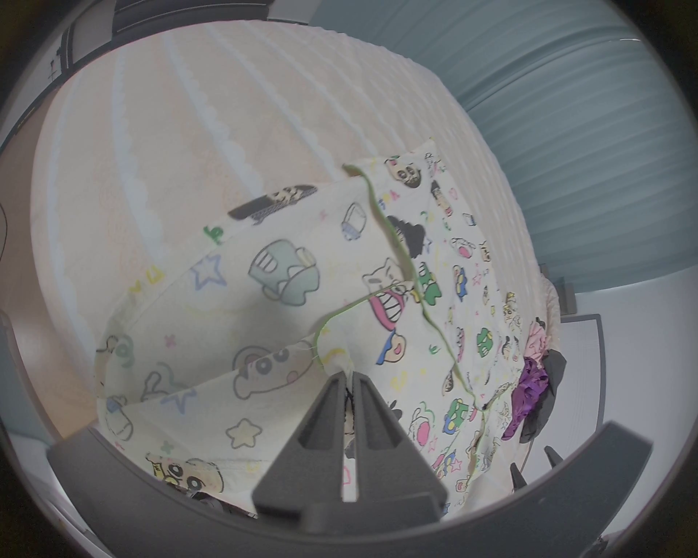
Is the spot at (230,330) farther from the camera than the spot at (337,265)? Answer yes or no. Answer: no
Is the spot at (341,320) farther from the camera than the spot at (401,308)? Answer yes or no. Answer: no
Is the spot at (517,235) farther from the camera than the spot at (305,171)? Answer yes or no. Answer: yes
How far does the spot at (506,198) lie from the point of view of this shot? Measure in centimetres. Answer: Approximately 61.8 cm.
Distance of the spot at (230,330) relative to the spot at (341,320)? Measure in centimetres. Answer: Roughly 7.5 cm.
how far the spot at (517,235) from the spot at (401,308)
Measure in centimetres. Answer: It's about 79.7 cm.
